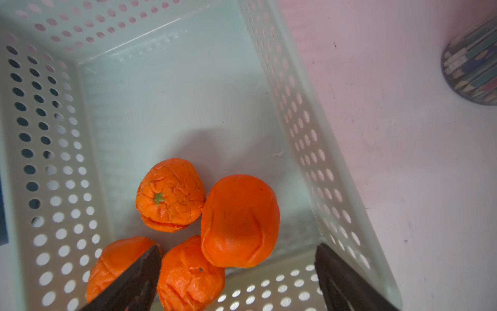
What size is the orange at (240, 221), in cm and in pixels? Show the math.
Physical size ≈ 6.3 cm
Edge pixels: (201, 220), (279, 222)
Size in pixels = √((279 − 201)² + (222 − 220)²) = 78 px
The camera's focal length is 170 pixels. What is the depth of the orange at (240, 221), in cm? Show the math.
Distance from the camera = focal length × physical size ÷ size in pixels = 170 × 6.3 ÷ 78 = 13.7 cm
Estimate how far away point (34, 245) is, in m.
0.141
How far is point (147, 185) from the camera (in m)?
0.144
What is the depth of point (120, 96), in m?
0.228
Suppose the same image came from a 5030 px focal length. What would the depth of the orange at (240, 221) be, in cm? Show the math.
Distance from the camera = focal length × physical size ÷ size in pixels = 5030 × 6.3 ÷ 78 = 406.3 cm
